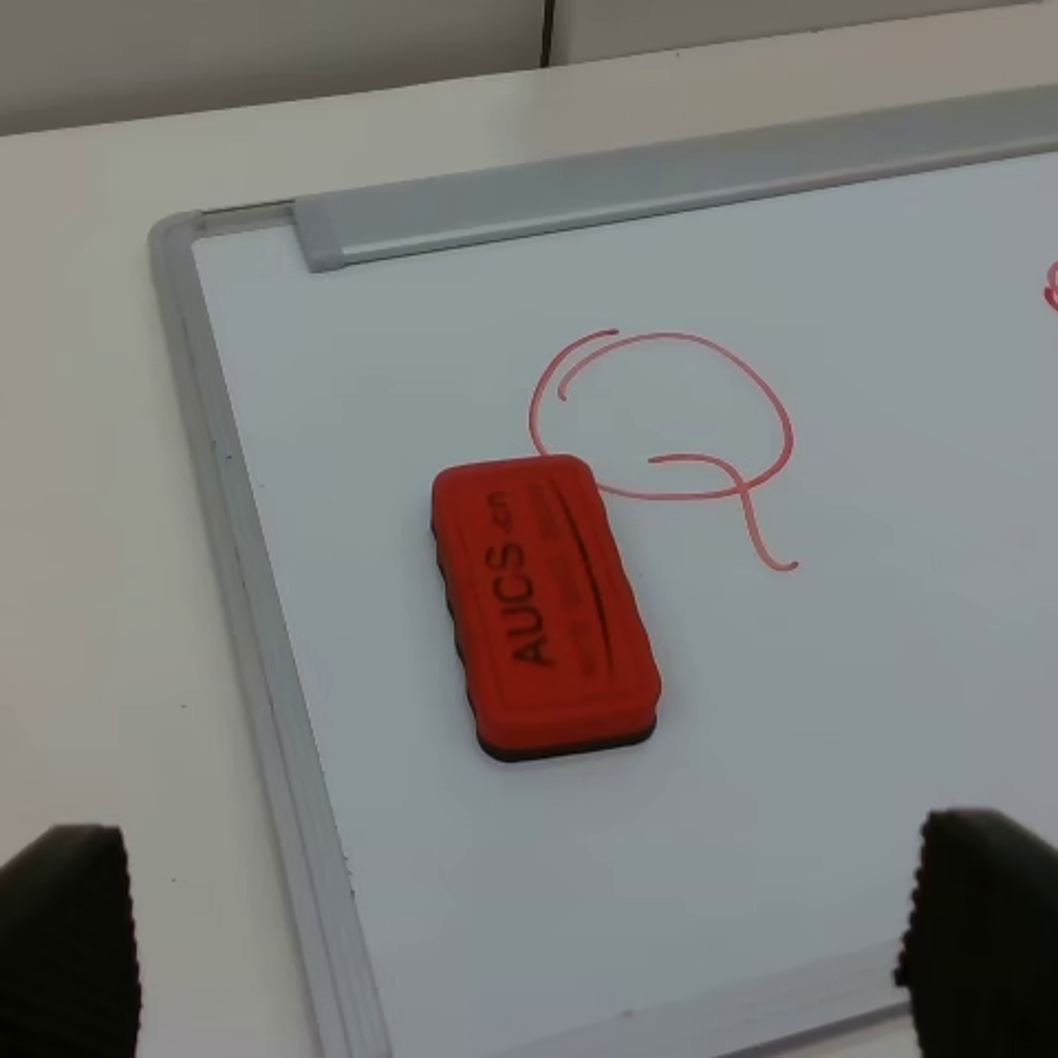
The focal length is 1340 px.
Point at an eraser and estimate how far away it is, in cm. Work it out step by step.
Location: (543, 609)
Edge pixels: (456, 624), (630, 586)
Size in the image = sqrt((630 - 456)^2 + (624 - 586)^2) = 178 px
Physical size: about 5.9 cm
Distance from the camera = focal length * physical size / size in the image = 1340 * 5.9 / 178 = 44.4 cm
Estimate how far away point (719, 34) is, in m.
0.684
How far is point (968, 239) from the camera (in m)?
0.591
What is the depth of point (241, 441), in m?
0.503
